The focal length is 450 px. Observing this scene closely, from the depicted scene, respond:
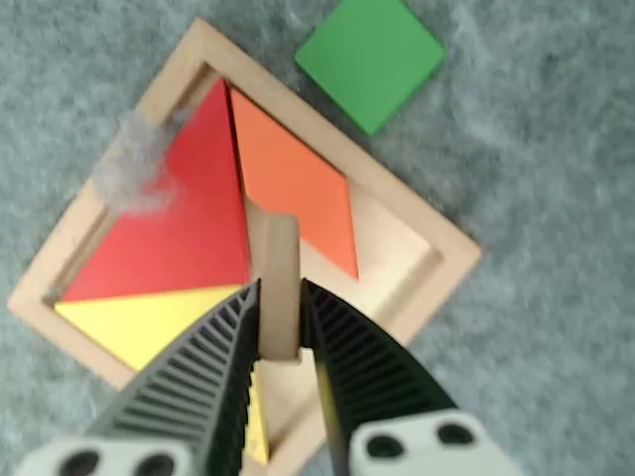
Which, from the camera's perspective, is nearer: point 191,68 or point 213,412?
point 213,412

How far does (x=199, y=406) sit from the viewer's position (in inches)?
3.28

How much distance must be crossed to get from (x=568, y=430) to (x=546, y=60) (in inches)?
5.09

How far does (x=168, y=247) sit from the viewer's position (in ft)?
0.497

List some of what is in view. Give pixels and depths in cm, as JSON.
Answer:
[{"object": "orange parallelogram", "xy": [299, 182], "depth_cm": 14.5}, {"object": "square wooden tray", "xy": [437, 239], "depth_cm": 14.7}, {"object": "red triangle", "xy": [190, 223], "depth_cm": 14.9}, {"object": "green square", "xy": [369, 55], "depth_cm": 13.8}, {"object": "yellow triangle", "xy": [150, 321], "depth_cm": 15.7}]

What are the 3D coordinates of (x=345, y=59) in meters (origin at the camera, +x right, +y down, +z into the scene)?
(0.009, -0.056, 0.140)

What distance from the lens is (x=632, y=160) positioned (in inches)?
5.62

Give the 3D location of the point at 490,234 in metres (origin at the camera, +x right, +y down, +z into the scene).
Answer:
(0.059, -0.002, 0.152)

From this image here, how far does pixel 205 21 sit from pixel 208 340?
0.104 m

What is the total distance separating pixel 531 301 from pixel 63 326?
16.5cm

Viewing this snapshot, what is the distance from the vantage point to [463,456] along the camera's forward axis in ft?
0.230

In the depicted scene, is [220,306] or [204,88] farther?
[204,88]

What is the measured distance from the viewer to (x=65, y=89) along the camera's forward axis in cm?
15.4

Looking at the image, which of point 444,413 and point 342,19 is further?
point 342,19

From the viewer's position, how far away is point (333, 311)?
4.48 inches

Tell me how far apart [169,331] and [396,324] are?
8.0cm

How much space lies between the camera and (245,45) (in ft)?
0.480

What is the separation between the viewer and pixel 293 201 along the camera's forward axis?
5.77 inches
